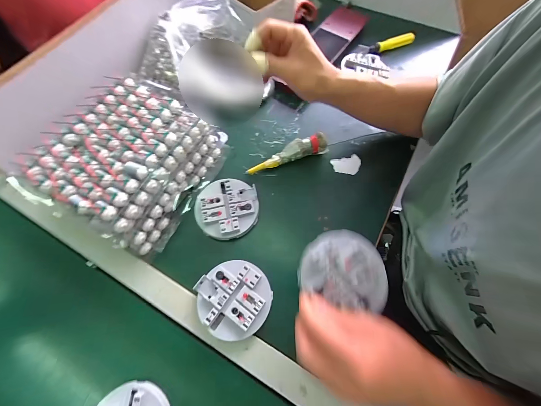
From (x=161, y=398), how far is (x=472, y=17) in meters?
1.56

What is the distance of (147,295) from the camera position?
341mm

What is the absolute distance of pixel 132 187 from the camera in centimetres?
31.7

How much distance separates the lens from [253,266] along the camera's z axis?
342 millimetres

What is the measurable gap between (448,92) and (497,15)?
1.12m

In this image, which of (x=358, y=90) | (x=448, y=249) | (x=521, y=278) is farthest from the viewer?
(x=358, y=90)

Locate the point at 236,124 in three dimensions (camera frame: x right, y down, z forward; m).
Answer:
(-0.070, -0.160, 0.469)

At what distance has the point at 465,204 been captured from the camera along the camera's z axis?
265mm

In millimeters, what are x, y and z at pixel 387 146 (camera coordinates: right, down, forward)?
(264, -128, 520)

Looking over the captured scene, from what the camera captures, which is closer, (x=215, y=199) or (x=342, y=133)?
(x=215, y=199)

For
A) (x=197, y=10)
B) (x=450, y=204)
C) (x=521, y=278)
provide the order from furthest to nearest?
1. (x=197, y=10)
2. (x=450, y=204)
3. (x=521, y=278)

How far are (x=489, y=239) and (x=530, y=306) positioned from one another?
0.191ft

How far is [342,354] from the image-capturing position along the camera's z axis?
0.21 metres

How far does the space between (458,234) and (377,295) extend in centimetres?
11.6

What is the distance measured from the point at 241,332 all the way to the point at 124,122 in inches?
14.00

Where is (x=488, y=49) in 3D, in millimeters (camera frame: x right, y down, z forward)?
(239, -168, 252)

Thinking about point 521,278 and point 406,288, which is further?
point 406,288

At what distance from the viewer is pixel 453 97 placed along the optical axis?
0.996 ft

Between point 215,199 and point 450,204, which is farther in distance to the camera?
point 215,199

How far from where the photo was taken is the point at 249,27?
0.48m

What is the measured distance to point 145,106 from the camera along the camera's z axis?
1.224ft

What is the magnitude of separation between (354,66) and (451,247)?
400 mm

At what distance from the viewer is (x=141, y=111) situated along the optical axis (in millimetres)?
365
